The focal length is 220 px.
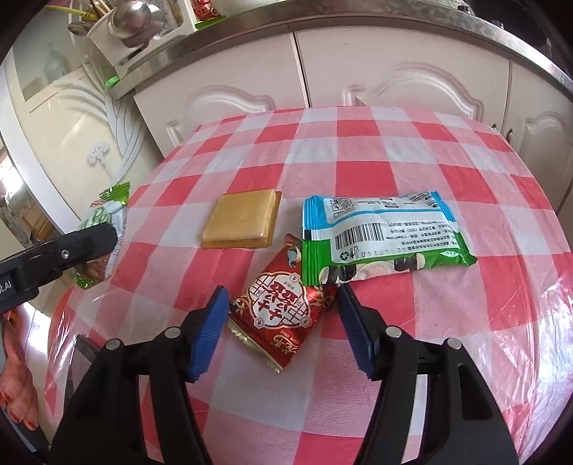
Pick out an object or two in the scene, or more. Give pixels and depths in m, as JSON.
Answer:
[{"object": "red snack wrapper", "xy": [283, 308], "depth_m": 0.113}, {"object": "tan square packet", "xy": [240, 224], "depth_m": 0.173}, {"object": "table", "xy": [358, 150], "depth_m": 0.218}]

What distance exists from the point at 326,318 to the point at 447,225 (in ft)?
0.326

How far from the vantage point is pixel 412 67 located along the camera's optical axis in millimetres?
234

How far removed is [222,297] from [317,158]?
0.578ft

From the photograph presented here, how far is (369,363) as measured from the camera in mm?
64

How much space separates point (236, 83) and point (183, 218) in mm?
290

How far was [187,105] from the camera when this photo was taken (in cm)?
38.0

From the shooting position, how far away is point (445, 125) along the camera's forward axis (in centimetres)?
22.8

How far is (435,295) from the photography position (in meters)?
0.108

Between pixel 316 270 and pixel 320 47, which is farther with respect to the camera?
pixel 320 47

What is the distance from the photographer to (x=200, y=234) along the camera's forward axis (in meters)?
0.190

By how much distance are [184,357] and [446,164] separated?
0.866ft

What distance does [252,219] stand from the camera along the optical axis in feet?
0.564

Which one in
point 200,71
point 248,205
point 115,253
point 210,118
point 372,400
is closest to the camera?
point 372,400

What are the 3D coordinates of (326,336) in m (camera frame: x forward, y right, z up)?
(0.112, 0.024, -0.058)

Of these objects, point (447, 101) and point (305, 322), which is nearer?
point (305, 322)

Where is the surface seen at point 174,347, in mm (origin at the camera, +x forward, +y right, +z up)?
(64, -39, -41)

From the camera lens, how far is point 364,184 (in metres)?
0.182
